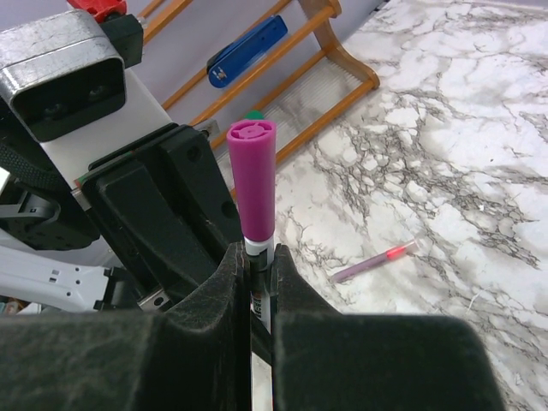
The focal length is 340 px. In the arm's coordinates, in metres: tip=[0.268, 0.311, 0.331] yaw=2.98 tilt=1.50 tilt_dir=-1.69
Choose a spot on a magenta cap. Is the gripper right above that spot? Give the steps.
Magenta cap: at (250, 137)
Where the gripper would land: (407, 368)
Offset right in the image: about 0.035 m, after correcting for the viewing angle (in raw pixels, the point is left of the landing spot)
Offset up in the image: about -0.007 m, after correcting for the viewing angle (in raw pixels, the point is above the landing spot)
Image right, in the arm's axes = (cos(yaw), sin(yaw)) = (cos(2.98), sin(2.98)) = (-0.987, 0.161)
Image up, in the arm's axes = (-sin(yaw), cos(yaw)) = (-0.161, -0.987)
Move = offset right * image right + offset up * image up = 0.035 * (-0.987, 0.161) + (-0.007) * (-0.161, -0.987) = (-0.033, 0.013) m
Goal = tip + move = (0.268, 0.311) + (-0.033, 0.013) = (0.235, 0.324) m
Distance to move = sqrt((-0.033)^2 + 0.013^2) = 0.035 m
Lined up (within 0.02 m)? 0.035 >= 0.02, so no
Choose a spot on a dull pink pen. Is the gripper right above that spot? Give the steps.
Dull pink pen: at (398, 252)
Where the gripper would land: (407, 368)
Offset right in the image: about 0.020 m, after correcting for the viewing angle (in raw pixels, the point is left of the landing spot)
Offset up in the image: about 0.137 m
Image right, in the arm's axes = (cos(yaw), sin(yaw)) = (cos(2.98), sin(2.98)) = (-0.987, 0.161)
Image up, in the arm's axes = (-sin(yaw), cos(yaw)) = (-0.161, -0.987)
Move = offset right * image right + offset up * image up = 0.020 * (-0.987, 0.161) + 0.137 * (-0.161, -0.987) = (-0.042, -0.132) m
Goal = tip + move = (0.268, 0.311) + (-0.042, -0.132) = (0.226, 0.179) m
Distance to move = sqrt((-0.042)^2 + (-0.132)^2) = 0.139 m
Lined up (within 0.02 m)? 0.139 >= 0.02, so no
